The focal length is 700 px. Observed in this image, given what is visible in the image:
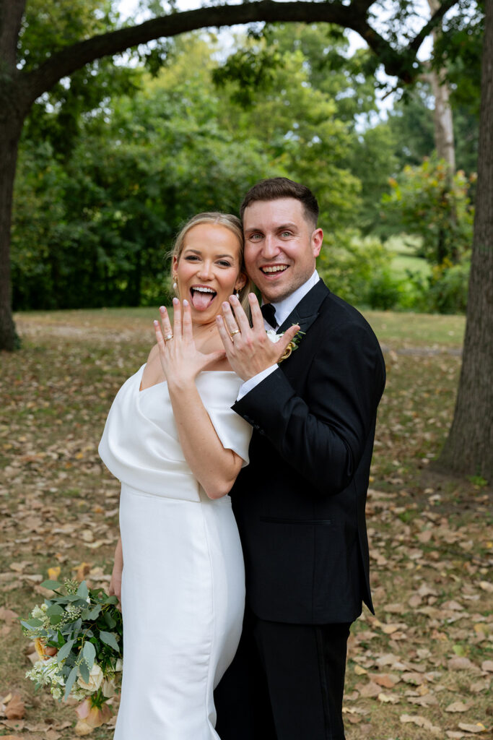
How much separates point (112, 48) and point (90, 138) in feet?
43.6

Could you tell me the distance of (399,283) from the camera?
2444cm

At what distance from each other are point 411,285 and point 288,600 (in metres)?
24.8

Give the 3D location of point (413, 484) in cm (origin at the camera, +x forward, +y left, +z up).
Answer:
(692, -166, -114)

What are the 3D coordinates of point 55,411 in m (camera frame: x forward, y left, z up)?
(9.27, 2.55, -0.55)

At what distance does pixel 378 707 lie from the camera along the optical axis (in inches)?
156

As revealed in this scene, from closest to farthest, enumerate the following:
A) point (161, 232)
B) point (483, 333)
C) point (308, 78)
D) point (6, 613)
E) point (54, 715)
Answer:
point (54, 715) → point (6, 613) → point (483, 333) → point (161, 232) → point (308, 78)

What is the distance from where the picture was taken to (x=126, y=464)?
229 centimetres

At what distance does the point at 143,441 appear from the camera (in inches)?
89.0

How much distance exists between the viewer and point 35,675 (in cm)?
250

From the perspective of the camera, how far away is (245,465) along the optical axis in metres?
2.20

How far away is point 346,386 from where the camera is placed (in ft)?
6.98

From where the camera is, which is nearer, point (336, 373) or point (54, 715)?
point (336, 373)

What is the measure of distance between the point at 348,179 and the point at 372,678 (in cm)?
2748

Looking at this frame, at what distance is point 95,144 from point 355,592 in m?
22.9

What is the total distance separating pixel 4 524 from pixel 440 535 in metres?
3.79

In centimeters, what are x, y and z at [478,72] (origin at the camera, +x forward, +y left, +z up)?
(1054, -352, 450)

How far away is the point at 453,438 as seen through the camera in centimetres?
677

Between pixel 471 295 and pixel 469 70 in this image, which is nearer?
pixel 471 295

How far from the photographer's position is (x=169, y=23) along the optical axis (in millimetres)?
9930

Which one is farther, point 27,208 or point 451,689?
point 27,208

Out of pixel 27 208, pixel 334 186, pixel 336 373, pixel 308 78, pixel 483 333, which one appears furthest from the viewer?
pixel 308 78

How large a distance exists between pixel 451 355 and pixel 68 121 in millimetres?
9136
